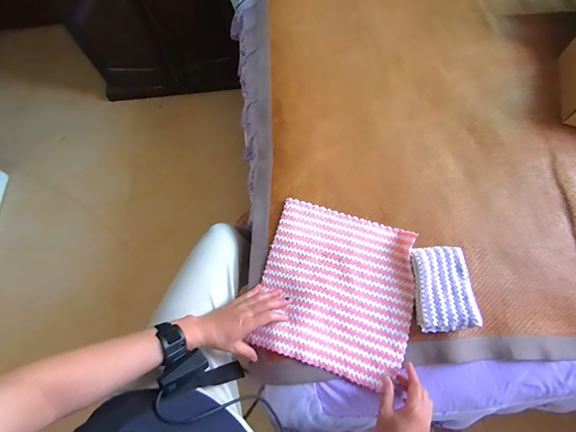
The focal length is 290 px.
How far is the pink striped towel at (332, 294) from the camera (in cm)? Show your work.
Edges: (361, 218), (318, 368)
Physical size ≈ 30.2 cm
Apparent size = √((361 - 318)² + (368 - 218)²) = 156 px
Distance from the camera = focal length × physical size / apparent size = 290 × 30.2 / 156 = 56.1 cm
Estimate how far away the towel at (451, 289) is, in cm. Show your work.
Edges: (447, 246), (447, 332)
Physical size ≈ 15.8 cm
Apparent size = 332 - 246 = 86 px
Distance from the camera = focal length × physical size / apparent size = 290 × 15.8 / 86 = 53.3 cm
